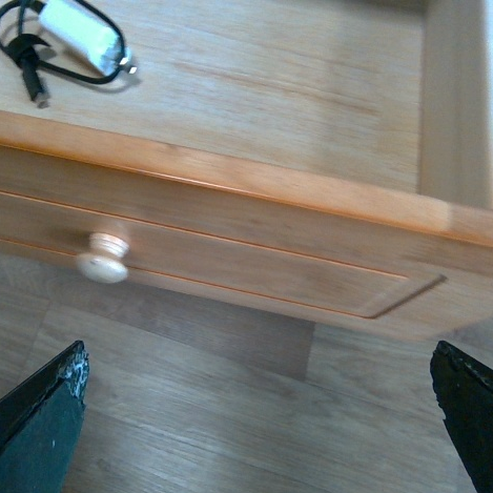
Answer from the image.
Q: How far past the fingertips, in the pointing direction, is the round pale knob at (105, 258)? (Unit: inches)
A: Around 3.7 inches forward.
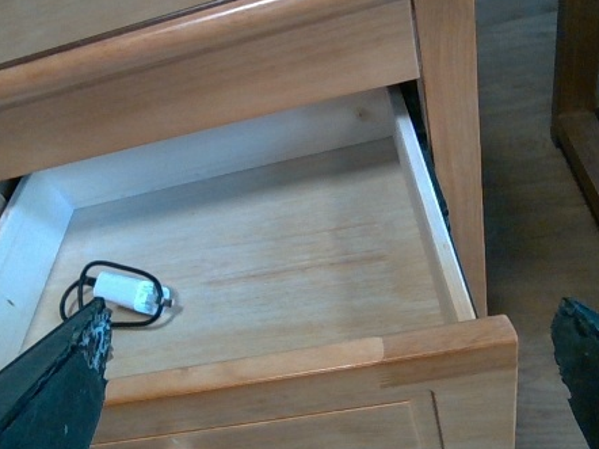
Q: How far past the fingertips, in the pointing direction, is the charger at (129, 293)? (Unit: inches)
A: Around 9.4 inches forward.
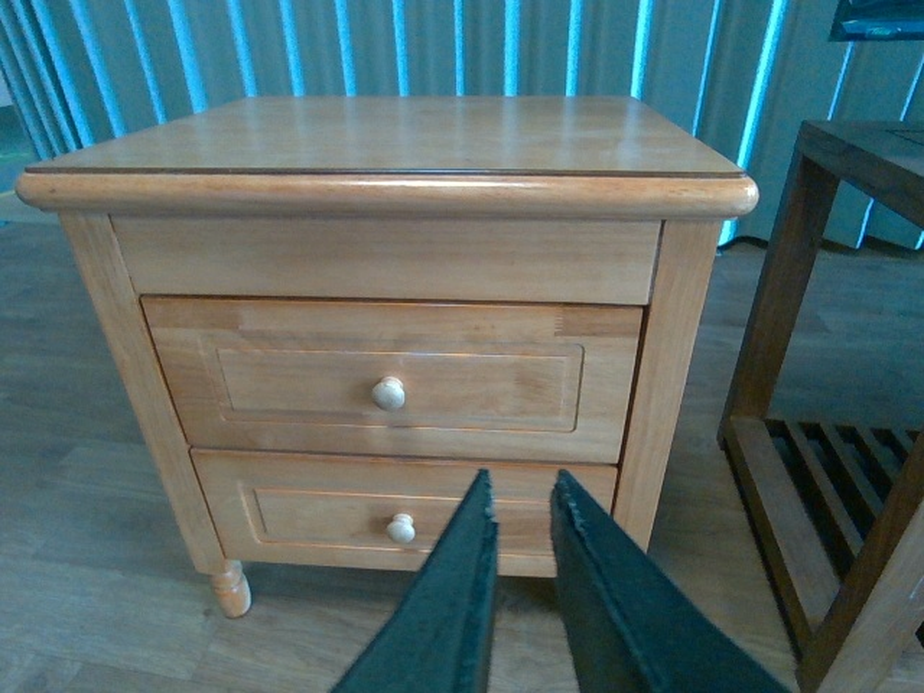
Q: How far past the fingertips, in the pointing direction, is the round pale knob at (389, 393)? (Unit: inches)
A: Around 11.1 inches forward.
